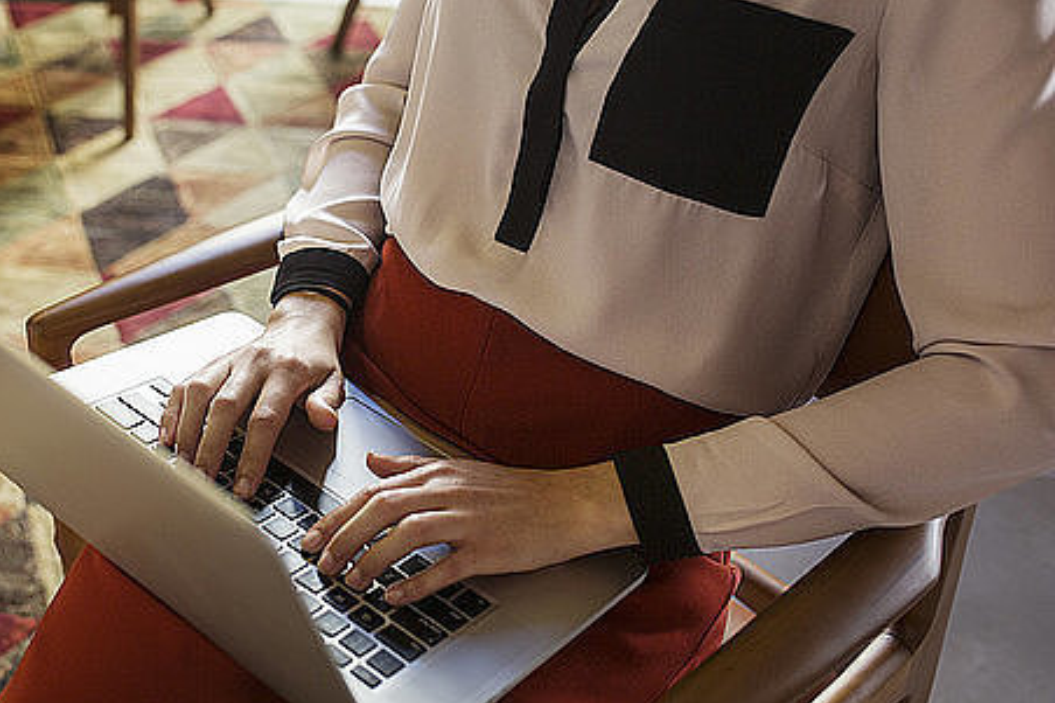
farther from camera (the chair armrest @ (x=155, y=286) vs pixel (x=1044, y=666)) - pixel (x=1044, y=666)
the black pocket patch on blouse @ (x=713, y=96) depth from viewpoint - 111.2 centimetres
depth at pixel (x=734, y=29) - 109.7 centimetres
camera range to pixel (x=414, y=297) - 125.0 centimetres
